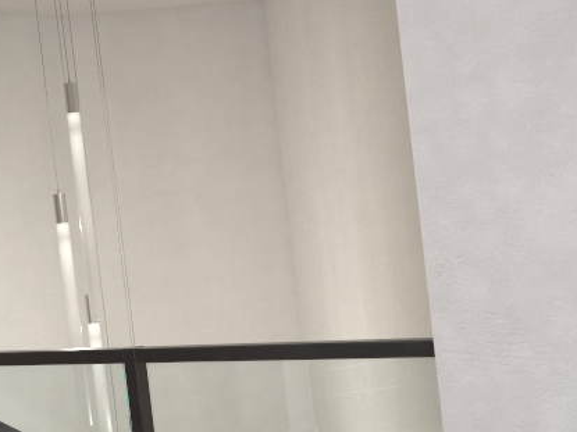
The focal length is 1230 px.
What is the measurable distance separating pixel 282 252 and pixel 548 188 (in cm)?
657

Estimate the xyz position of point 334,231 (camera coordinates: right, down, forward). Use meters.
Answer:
(0.24, 0.08, 6.43)

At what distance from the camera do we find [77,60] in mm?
7550

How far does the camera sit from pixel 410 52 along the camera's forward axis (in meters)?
1.29

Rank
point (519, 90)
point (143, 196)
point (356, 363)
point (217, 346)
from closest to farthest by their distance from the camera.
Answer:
point (519, 90), point (356, 363), point (217, 346), point (143, 196)

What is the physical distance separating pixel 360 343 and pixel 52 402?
4.43ft

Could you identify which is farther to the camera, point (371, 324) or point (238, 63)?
point (238, 63)

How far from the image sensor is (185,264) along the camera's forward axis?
7658mm

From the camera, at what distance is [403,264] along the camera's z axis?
5150 mm

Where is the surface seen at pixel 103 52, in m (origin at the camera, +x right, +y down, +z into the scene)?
(-1.14, -1.01, 7.58)

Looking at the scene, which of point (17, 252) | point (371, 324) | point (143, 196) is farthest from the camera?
point (143, 196)

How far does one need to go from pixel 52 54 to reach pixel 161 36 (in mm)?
692

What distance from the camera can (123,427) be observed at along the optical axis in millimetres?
4205

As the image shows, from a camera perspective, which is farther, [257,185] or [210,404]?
[257,185]

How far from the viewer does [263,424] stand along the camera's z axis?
12.7 ft

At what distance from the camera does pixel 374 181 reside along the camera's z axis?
18.0 ft

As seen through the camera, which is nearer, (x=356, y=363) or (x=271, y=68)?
(x=356, y=363)

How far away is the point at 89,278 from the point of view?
5.68 meters

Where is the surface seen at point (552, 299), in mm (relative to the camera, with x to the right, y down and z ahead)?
(260, 82, 1216)

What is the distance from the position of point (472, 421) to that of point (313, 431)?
2.52 meters

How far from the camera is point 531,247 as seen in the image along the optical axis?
122 centimetres

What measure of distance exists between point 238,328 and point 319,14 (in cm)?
234

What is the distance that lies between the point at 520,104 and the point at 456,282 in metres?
0.19
